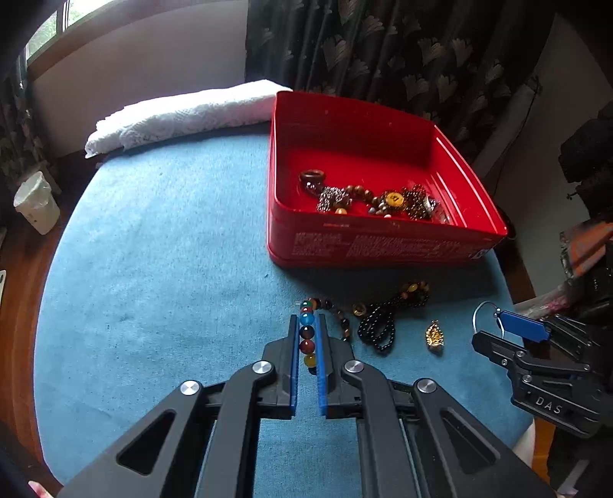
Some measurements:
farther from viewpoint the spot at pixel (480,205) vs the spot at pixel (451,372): the spot at pixel (480,205)
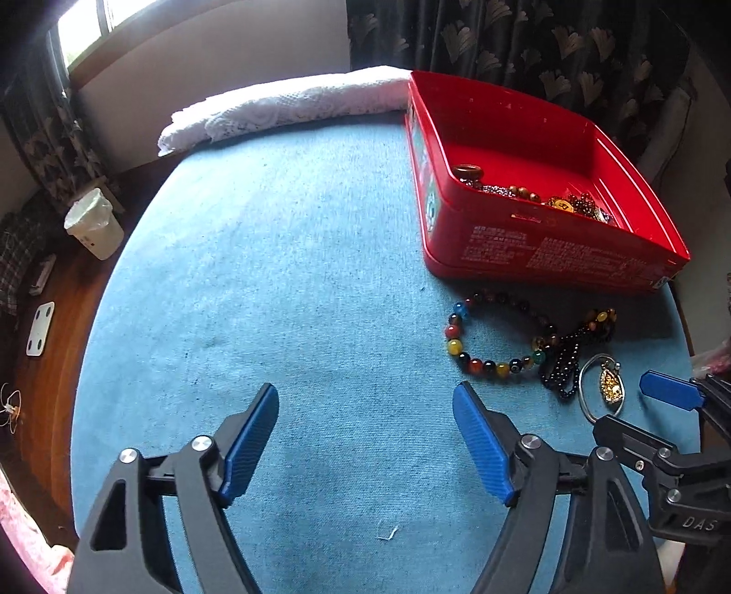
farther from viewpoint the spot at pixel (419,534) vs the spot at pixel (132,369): the spot at pixel (132,369)
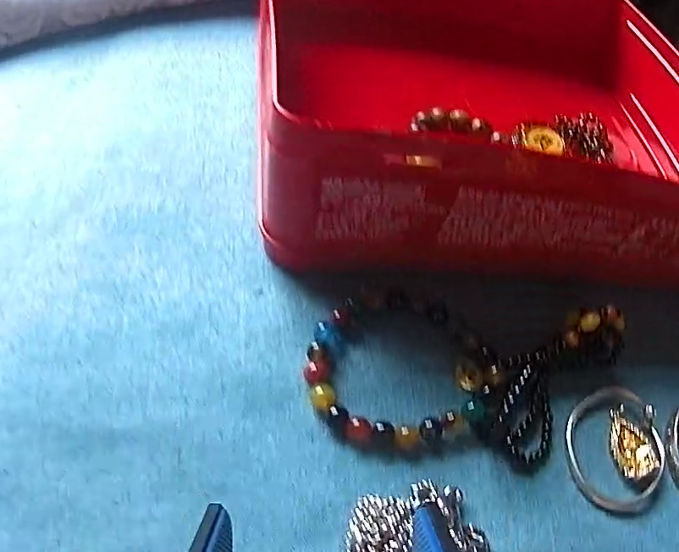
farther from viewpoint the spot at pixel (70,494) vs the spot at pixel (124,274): the spot at pixel (124,274)
